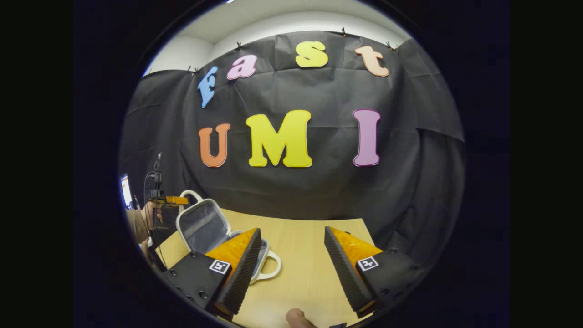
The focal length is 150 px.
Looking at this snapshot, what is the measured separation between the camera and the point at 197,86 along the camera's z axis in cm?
82.9

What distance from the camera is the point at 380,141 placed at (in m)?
0.640

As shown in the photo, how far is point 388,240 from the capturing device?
33.04 inches

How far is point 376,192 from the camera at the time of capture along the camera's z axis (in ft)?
2.395

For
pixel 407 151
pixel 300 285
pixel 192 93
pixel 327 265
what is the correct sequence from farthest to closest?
1. pixel 192 93
2. pixel 407 151
3. pixel 327 265
4. pixel 300 285

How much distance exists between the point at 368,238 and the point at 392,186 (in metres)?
0.361

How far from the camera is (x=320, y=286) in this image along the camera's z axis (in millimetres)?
399

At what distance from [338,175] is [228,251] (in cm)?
69.1

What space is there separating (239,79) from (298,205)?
0.959 meters

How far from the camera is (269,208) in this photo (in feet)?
2.924

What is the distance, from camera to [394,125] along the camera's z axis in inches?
23.96

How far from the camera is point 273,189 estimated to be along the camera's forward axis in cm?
83.3

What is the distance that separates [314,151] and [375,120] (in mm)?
367

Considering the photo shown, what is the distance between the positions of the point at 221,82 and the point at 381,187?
128.0 cm

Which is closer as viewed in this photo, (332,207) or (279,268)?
(279,268)

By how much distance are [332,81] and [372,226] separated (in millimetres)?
988

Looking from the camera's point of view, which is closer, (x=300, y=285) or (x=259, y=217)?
(x=300, y=285)

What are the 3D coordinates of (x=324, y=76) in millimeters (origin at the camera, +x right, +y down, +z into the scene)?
(190, -597, 597)

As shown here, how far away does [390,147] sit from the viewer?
64.8cm

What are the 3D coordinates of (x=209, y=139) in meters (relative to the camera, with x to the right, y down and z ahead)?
(-0.551, -0.303, 0.909)

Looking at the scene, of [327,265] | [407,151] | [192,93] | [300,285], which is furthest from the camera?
[192,93]

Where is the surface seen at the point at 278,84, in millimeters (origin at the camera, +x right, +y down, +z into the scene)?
(-51, -577, 669)

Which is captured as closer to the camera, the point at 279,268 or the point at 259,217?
the point at 279,268
